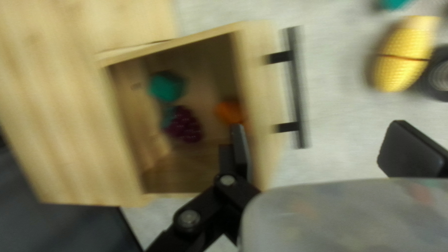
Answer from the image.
the green block how wide
In centimeters, please. Tell me briefly. 4.9 centimetres, roughly.
Which of the wooden drawer or the green block is the shorter distance from the camera? Tell me briefly. Closer: the wooden drawer
